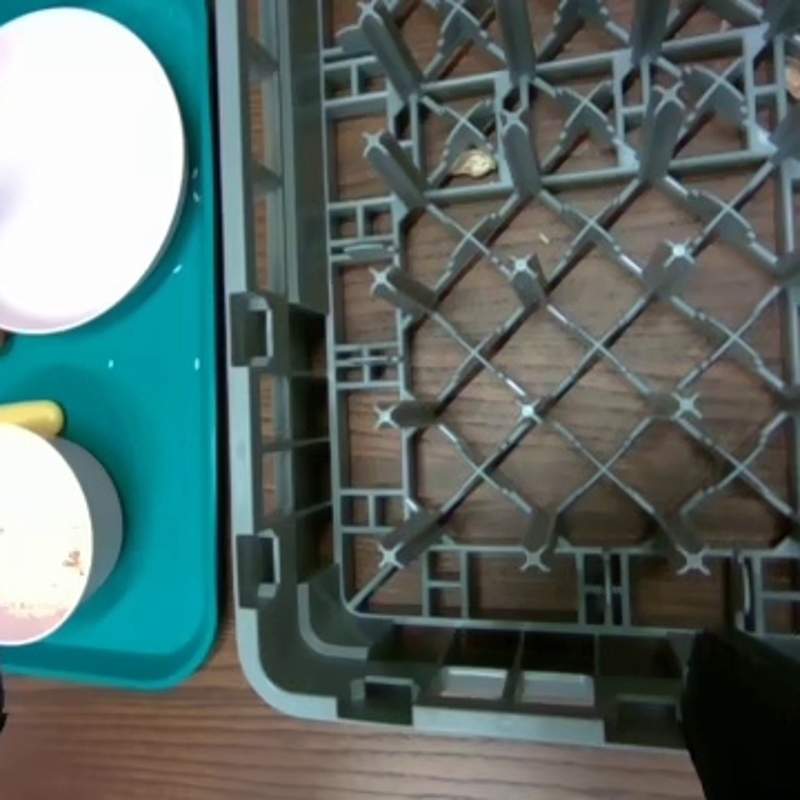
Seen through the back of a slide of this image, which side holds the pale plate at <52, 141>, left or right?
right
Suppose a camera move to centre the teal tray at <127, 370> is too small. Which side of centre will the teal tray at <127, 370> still be on, left or right?
left
